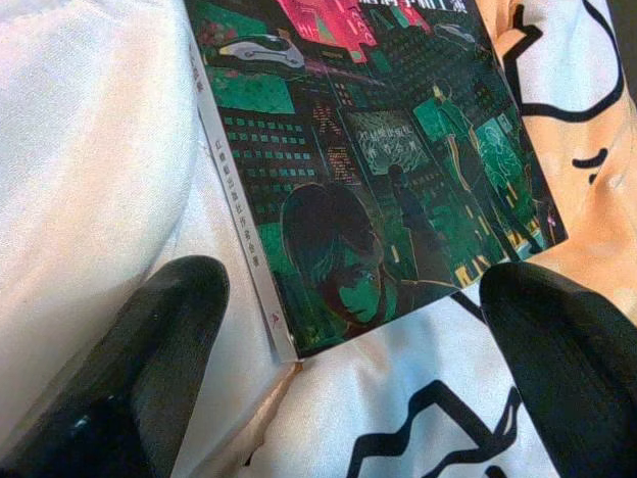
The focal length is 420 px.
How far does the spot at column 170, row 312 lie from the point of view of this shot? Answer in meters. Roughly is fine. 0.07 meters
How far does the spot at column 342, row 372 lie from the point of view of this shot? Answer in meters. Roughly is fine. 0.12 meters
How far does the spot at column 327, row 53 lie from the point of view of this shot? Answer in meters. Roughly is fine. 0.14 meters
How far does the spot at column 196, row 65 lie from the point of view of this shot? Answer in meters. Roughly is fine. 0.11 meters
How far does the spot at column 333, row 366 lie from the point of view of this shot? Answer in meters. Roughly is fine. 0.11 meters
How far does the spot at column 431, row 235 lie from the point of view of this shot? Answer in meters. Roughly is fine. 0.14 meters
